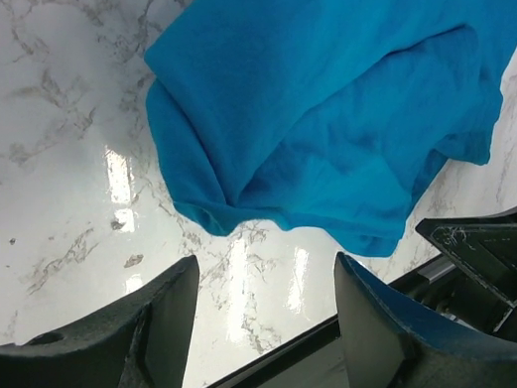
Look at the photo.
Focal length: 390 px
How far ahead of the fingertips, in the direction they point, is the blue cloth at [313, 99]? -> 59 mm
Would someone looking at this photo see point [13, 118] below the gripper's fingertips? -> no
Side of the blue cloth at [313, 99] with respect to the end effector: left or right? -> right
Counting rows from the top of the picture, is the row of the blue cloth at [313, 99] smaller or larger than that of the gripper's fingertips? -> smaller
